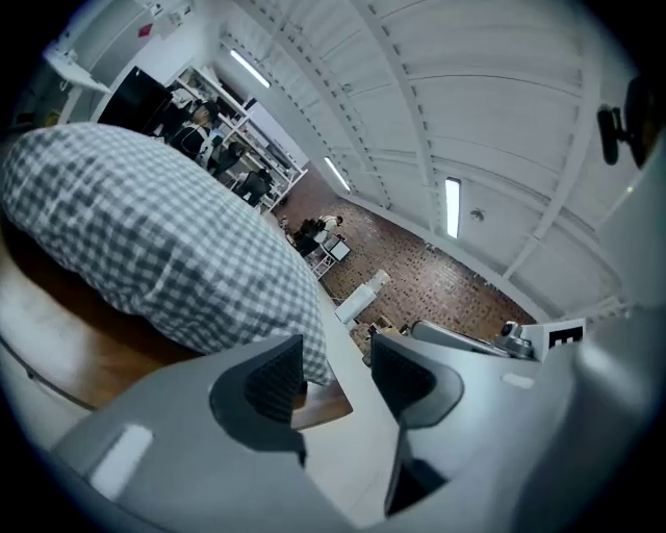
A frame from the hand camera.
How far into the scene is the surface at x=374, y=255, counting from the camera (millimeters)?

~3578 millimeters

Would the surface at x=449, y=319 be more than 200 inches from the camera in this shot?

Nope

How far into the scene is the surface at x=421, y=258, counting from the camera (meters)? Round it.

~3.12 meters

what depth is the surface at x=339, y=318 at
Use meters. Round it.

~2.94 meters

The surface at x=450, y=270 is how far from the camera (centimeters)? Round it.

~278 centimeters

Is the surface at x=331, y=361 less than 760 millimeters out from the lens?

Nope

